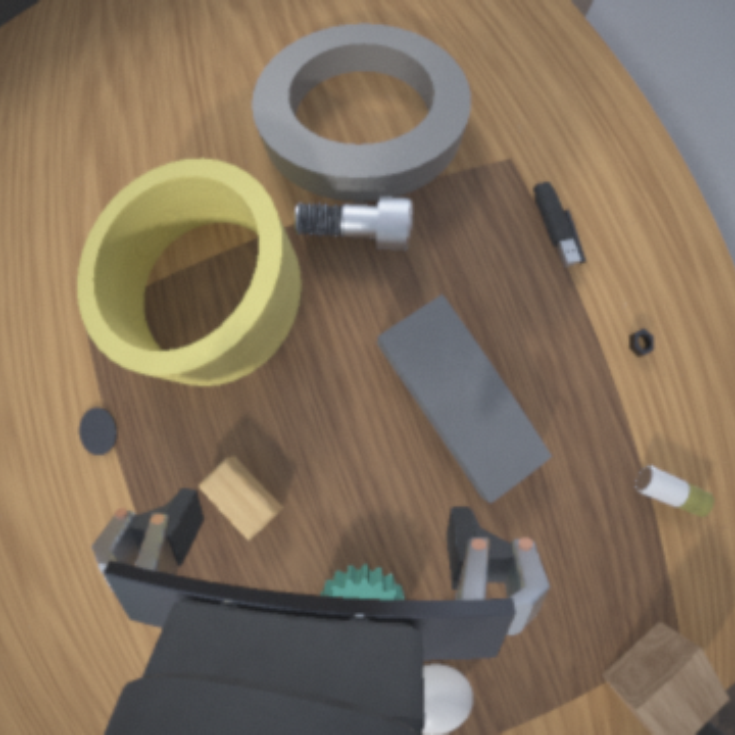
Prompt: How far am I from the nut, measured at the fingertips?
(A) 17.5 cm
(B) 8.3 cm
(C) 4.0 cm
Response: A

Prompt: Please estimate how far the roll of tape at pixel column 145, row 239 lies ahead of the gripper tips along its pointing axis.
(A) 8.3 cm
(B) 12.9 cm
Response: A

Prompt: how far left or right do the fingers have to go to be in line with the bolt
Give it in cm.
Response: 0.9 cm right

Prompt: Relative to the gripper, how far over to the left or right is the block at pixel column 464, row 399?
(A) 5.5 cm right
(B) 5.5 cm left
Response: A

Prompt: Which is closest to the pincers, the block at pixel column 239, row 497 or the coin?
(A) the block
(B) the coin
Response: A

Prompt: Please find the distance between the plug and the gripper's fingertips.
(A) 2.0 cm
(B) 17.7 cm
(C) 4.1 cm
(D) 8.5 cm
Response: B

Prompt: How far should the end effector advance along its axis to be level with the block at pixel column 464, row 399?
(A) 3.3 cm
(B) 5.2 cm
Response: B

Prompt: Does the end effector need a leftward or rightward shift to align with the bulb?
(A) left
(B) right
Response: B

